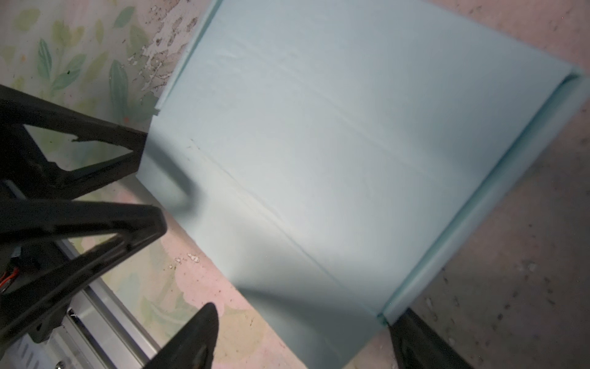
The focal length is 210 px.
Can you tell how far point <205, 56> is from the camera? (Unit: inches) about 4.3 in
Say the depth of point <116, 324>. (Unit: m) about 0.175 m
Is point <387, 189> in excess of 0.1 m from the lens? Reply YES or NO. NO
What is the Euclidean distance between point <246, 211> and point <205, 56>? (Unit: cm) about 8.0 cm
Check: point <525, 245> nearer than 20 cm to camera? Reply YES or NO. YES
